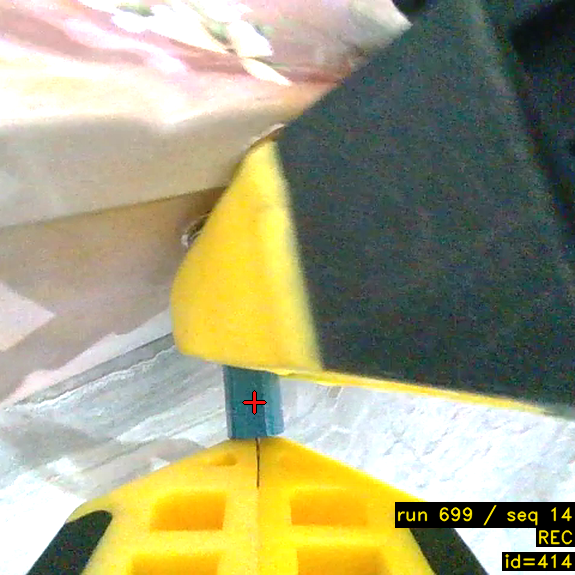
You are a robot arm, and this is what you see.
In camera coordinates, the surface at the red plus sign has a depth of 0.091m.
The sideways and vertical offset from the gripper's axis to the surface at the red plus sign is 0.001m left and 0.012m up.
